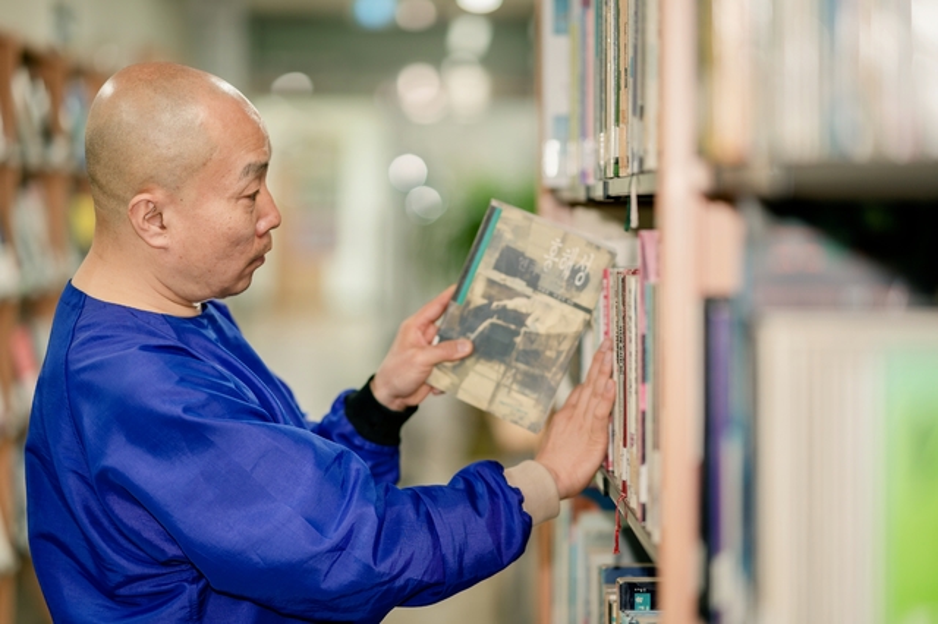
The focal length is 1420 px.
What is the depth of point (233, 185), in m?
1.442
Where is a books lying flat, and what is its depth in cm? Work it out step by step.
Position in the image: (519, 312)
Opposite edges: (490, 412), (548, 221)
Size in pixels = sqrt((548 - 490)^2 + (412 - 221)^2) = 200 px
Real size ≈ 20.5 cm
Distance from the camera = focal length * real size / size in pixels = 1420 * 20.5 / 200 = 145.6 cm
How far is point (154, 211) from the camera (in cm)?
143.1
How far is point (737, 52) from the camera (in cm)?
105.4
